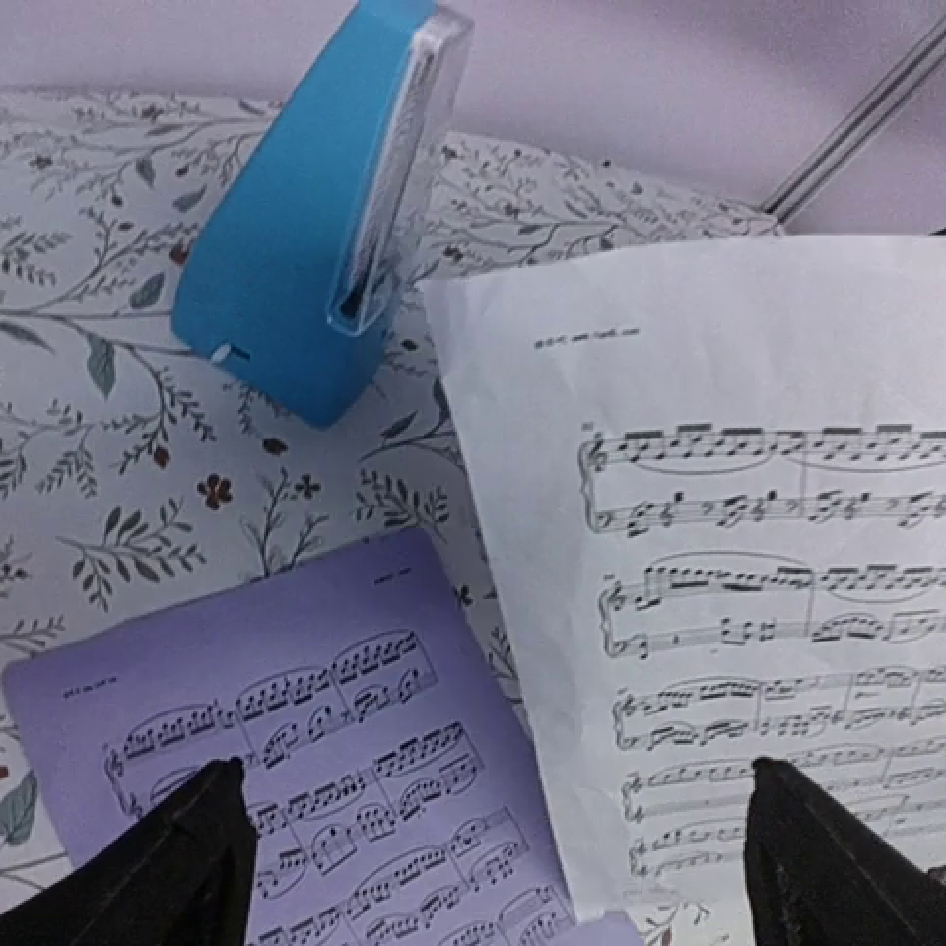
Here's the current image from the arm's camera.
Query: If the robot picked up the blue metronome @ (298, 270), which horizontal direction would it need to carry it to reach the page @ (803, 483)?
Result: right
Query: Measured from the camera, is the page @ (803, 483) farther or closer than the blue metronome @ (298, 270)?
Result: closer
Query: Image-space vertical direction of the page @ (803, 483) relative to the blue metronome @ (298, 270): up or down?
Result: down
